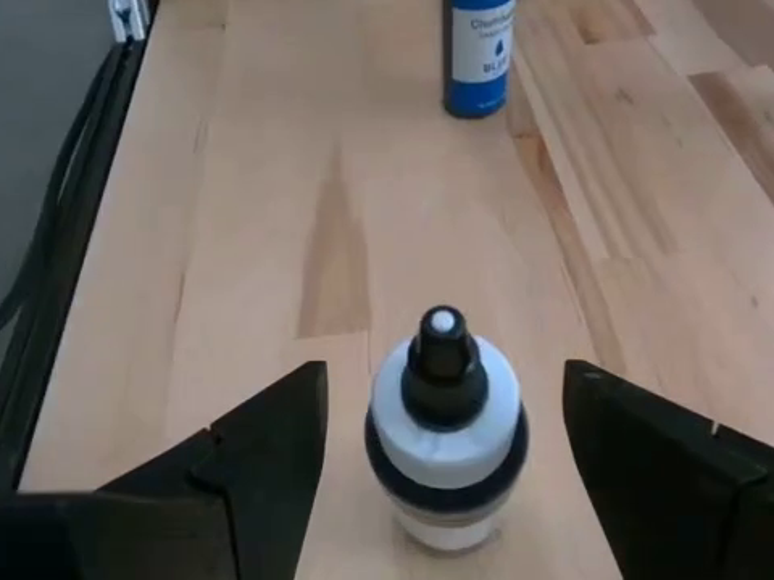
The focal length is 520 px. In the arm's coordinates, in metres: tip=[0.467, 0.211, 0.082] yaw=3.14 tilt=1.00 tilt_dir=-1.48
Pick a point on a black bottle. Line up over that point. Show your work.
Black bottle: at (445, 422)
Going straight down, the gripper lands at: (453, 380)
Gap right in the picture: about -0.001 m
Gap up in the picture: about -0.014 m
Picture right, in the arm's axes = (cos(yaw), sin(yaw)) = (cos(3.14), sin(3.14)) = (-1.000, 0.002)
Picture up, in the arm's axes = (-sin(yaw), cos(yaw)) = (-0.002, -1.000)
Move = gap right * picture right + gap up * picture up = -0.001 * (-1.000, 0.002) + (-0.014) * (-0.002, -1.000) = (0.001, 0.014) m
New position = tip + move = (0.467, 0.211) + (0.001, 0.014) = (0.468, 0.225) m
Length of the move = sqrt(0.001^2 + 0.014^2) = 0.014 m
Lined up already (within 0.02 m)? 0.014 < 0.02, so yes
